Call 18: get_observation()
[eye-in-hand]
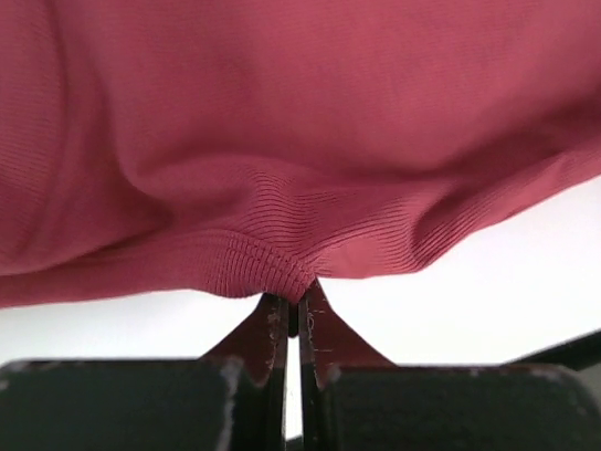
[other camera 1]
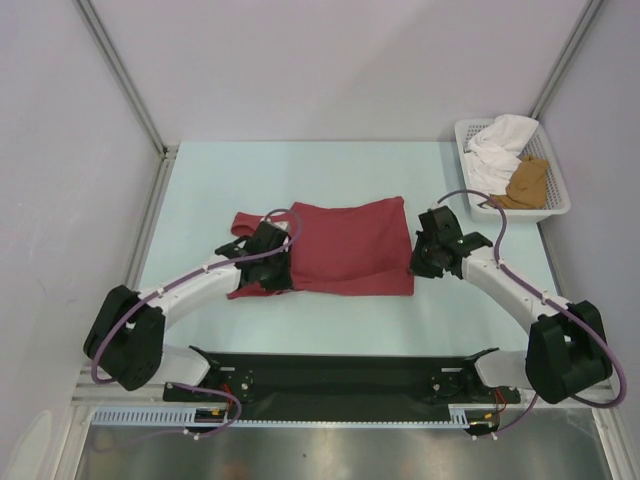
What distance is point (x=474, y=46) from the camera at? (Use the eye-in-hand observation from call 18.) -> 0.175 meters
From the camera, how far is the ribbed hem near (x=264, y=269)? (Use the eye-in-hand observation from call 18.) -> 0.133 meters
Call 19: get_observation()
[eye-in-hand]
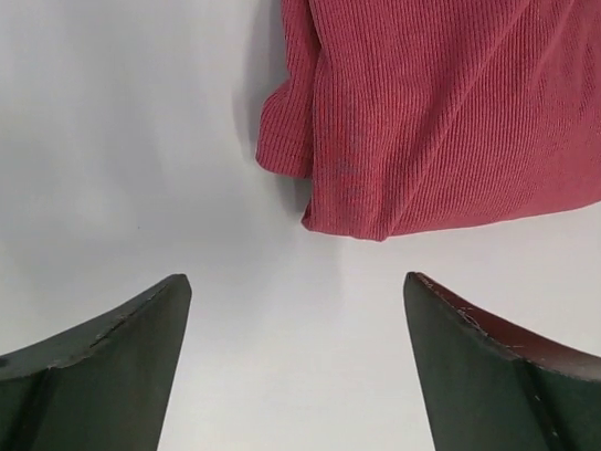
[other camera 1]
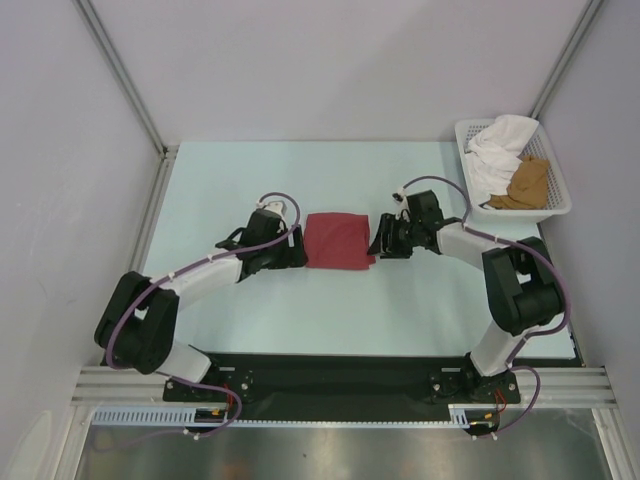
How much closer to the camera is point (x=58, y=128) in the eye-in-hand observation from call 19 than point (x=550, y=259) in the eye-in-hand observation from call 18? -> 0.101 meters
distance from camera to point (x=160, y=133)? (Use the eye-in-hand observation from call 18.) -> 0.151 meters
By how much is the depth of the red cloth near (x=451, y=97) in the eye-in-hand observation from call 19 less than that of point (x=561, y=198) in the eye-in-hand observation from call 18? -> 0.065 meters
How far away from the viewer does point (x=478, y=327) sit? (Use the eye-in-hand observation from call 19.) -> 0.093 meters
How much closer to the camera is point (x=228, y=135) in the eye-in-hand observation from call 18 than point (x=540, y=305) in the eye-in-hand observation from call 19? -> 0.095 meters
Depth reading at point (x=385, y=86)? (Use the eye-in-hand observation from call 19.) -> 0.173 meters
